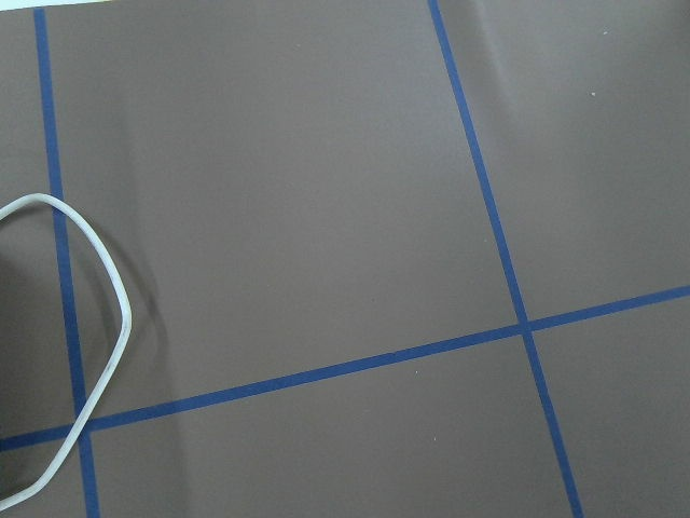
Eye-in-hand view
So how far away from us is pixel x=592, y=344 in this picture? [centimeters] approx. 48.9 centimeters
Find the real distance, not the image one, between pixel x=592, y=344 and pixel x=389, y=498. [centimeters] approx. 24.4 centimeters
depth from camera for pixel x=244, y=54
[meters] approx. 0.503 meters
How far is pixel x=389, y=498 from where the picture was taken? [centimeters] approx. 43.5 centimeters
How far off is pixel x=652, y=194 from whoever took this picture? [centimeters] approx. 53.4 centimeters
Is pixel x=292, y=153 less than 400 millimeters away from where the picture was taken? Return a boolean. false
